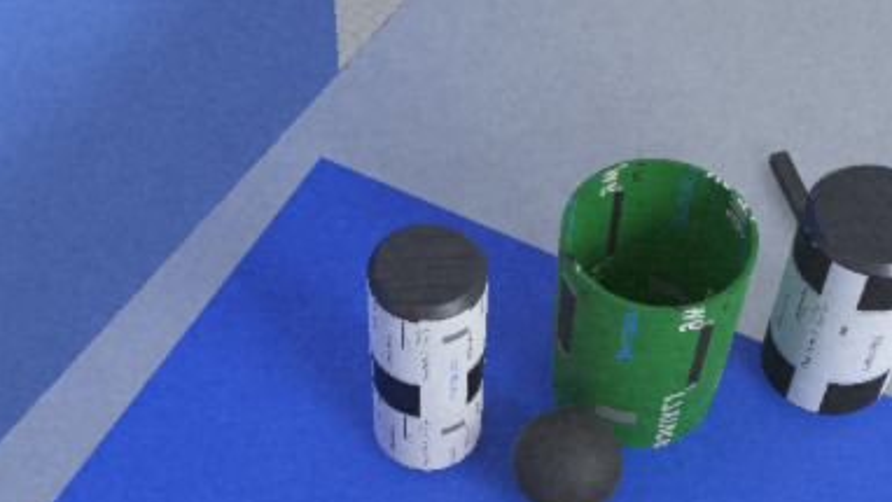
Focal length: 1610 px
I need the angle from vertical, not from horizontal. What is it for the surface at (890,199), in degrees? 90 deg
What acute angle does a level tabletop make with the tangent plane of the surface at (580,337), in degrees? 89 deg
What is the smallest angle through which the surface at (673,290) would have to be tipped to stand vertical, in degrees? 2 deg
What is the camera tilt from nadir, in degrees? 39 deg
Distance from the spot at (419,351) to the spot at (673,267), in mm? 168 mm
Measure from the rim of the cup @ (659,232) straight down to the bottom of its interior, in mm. 113 mm
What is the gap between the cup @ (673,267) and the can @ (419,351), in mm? 38 mm
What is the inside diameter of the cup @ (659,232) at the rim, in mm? 84 mm
